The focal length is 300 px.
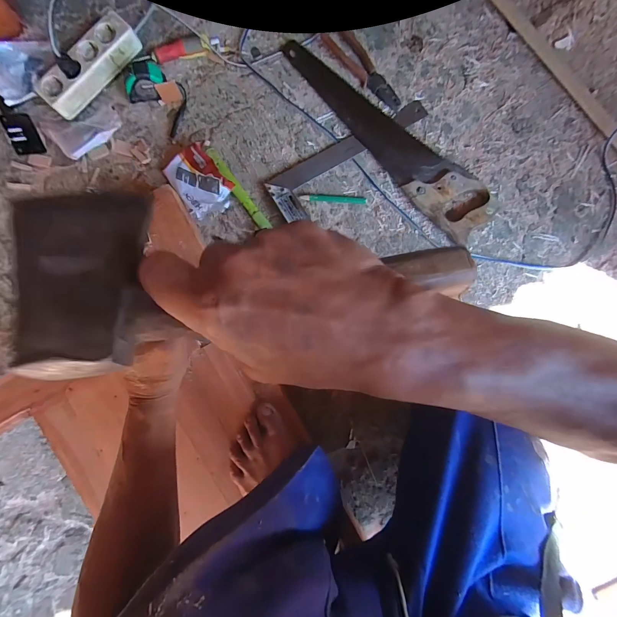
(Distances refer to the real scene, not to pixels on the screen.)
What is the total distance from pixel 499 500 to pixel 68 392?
23.63 inches

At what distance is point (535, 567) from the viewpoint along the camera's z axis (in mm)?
329

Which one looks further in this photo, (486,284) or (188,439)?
(486,284)

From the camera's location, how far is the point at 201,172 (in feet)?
1.805

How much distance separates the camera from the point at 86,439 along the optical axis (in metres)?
0.461

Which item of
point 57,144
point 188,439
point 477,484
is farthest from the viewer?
point 57,144

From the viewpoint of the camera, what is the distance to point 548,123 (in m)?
0.590

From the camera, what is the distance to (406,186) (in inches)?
22.84

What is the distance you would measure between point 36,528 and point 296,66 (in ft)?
3.252

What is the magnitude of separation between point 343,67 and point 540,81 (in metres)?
0.384

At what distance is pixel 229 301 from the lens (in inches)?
5.63

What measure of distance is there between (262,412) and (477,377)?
1.230 feet

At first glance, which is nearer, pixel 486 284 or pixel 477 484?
pixel 477 484

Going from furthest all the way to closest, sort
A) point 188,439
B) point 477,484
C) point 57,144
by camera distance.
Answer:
1. point 57,144
2. point 188,439
3. point 477,484

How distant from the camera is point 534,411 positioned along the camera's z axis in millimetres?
161

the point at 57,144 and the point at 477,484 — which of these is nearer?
the point at 477,484

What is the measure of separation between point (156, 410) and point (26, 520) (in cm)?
54.1

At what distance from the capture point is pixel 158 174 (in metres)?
0.587

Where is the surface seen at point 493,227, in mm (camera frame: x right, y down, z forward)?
(361, -157, 592)

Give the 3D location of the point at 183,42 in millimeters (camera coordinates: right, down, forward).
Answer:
(-235, -497, 569)

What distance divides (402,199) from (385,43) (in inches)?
12.39

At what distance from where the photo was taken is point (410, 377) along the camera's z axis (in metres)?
0.143

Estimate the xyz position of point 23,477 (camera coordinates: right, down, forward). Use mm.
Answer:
(-520, 308, 555)
